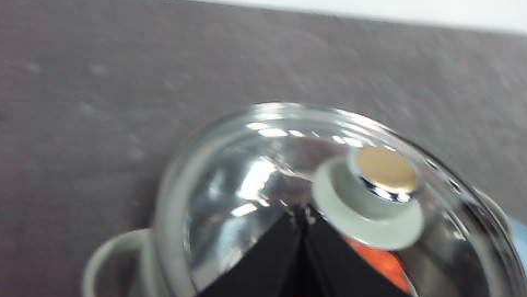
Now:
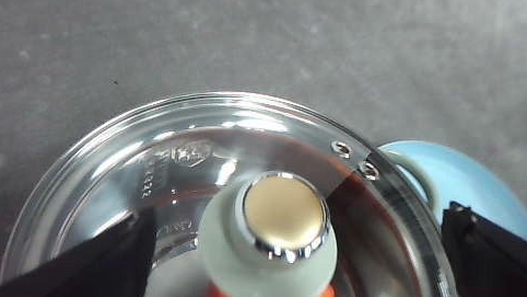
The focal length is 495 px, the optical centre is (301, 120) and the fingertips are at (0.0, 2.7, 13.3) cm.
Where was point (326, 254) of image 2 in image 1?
[412, 219]
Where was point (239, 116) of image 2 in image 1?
[347, 135]
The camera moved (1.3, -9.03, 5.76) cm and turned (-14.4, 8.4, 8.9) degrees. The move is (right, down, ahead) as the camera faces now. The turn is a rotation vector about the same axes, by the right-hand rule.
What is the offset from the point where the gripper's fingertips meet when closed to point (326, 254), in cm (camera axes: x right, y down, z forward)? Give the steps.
Match in image 1: (412, 219)
Lens distortion: small
Corrected for the turn = (412, 219) rotated by (14.4, -8.4, -8.9) degrees = (340, 81)
Parallax in y = 81 - 254 = -173 px
Pixels from centre = 81 - 120 = -39 px
Depth = (focal length * move down - pixels from centre * move ahead) / parallax = (495 * (-9.03) - (-39) * 5.76) / (-173) = (-4469.85 - (-224.64)) / (-173) = -4245.21 / (-173) = 24.5 cm
Right of the camera = (x - centre x) * depth / focal length = (326 - 301) * 24.5 / 495 = 1.2 cm
Down from the camera = (y - centre y) * depth / focal length = (254 - 120) * 24.5 / 495 = 6.6 cm
From the fingertips = (right, down, depth) - fingertips = (1.2, 6.6, 24.5) - (0.0, 2.7, 13.3) = (1.2, 3.9, 11.2) cm
Would the fingertips close on that exact spot? no
